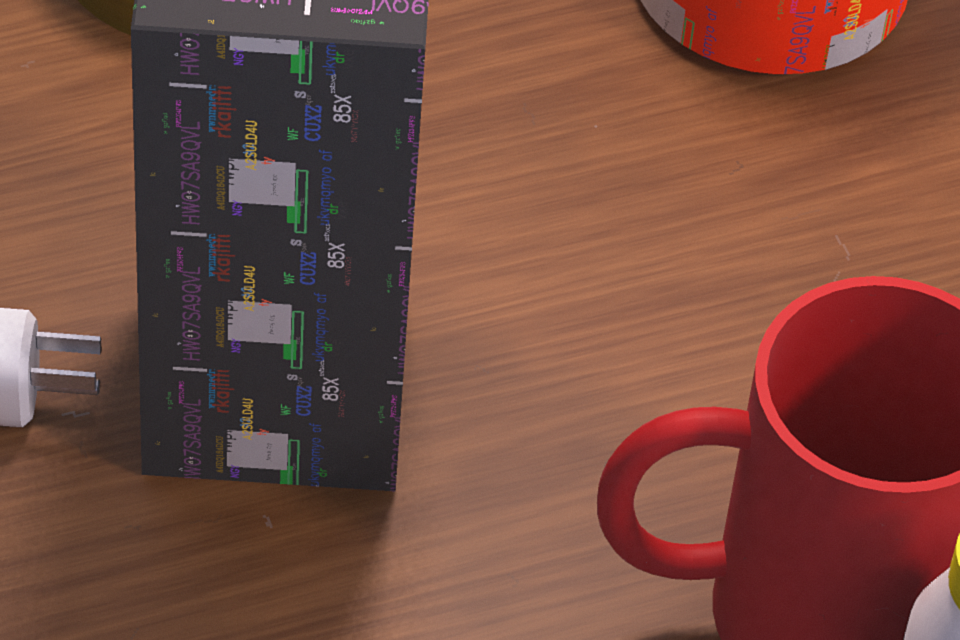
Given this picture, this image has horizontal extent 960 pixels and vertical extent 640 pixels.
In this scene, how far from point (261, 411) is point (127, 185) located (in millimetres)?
121

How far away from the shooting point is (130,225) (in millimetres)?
1115

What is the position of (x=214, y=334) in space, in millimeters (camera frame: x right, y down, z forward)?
(-71, 4, 1007)

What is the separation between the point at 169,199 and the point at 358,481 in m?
0.129

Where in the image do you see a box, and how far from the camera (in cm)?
[275, 235], 97.3 cm

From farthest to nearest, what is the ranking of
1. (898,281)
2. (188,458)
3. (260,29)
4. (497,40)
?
(497,40)
(188,458)
(898,281)
(260,29)

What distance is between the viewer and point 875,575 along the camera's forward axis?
0.972 meters

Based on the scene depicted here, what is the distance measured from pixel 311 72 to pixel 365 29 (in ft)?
0.059

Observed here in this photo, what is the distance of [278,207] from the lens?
96.4cm

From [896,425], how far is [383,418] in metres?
0.140

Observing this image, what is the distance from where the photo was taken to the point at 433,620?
40.80 inches

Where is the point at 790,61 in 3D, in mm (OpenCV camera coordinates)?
(95, -79, 1155)

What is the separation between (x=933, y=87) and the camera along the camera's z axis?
1.167m

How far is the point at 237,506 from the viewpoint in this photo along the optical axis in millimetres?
1056

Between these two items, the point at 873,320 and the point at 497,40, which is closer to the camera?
the point at 873,320

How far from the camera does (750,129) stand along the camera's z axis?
1152 millimetres

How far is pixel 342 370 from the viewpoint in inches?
40.06
